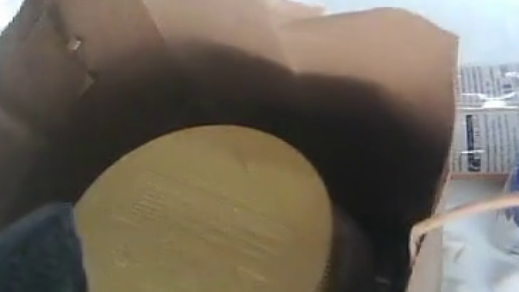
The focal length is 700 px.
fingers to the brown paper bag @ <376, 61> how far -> Roughly 14.0 cm.
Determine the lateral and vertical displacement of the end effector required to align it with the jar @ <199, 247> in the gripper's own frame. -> Left 4.8 cm; down 6.2 cm.
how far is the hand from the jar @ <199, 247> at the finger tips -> Roughly 11.9 cm.
